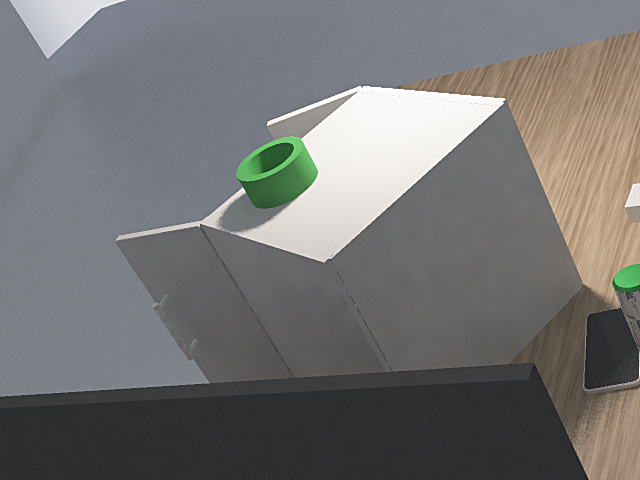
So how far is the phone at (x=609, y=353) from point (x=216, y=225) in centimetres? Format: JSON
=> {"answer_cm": 57}
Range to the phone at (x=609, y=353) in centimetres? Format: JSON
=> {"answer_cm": 146}
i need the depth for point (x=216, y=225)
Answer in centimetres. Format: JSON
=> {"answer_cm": 155}
